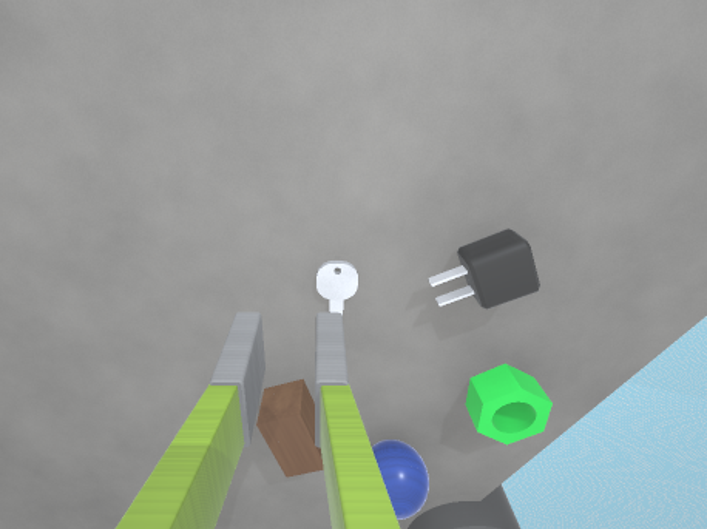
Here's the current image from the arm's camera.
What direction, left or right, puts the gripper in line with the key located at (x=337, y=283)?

Right, as far as I can tell.

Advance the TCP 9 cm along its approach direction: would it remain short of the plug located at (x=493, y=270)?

No.

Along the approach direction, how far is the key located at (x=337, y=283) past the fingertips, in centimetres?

That'd be 7.0 cm.

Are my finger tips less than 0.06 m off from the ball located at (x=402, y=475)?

No.

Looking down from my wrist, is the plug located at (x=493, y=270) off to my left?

No.

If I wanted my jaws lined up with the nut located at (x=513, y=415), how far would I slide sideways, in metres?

It comes to 0.128 m right.

